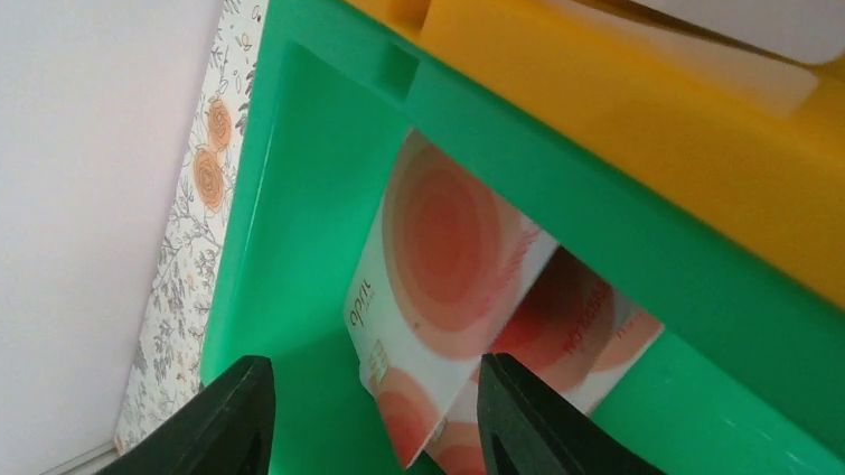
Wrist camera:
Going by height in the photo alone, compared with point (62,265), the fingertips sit lower.
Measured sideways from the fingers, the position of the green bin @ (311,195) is 0.017 m left.
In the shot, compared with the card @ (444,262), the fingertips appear lower.
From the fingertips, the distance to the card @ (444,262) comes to 0.028 m.
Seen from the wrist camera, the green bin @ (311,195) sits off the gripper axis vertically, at 0.026 m up.
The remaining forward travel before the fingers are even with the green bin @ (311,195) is 0.031 m.
